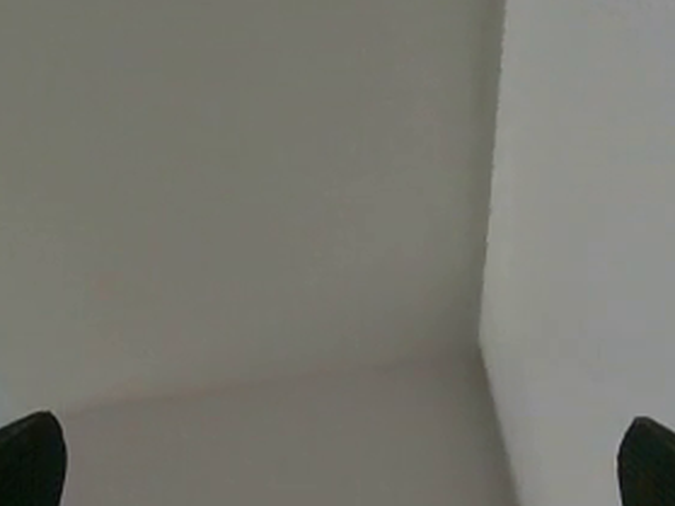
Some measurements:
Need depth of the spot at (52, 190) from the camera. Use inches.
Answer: Around 32.9 inches
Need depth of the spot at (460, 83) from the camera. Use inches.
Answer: Around 31.8 inches
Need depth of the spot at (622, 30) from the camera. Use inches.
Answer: Around 18.4 inches
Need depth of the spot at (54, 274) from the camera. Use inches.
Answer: Around 36.2 inches
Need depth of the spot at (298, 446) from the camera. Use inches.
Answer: Around 42.4 inches
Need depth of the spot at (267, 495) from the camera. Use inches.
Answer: Around 40.9 inches
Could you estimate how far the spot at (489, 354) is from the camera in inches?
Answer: Around 39.0 inches
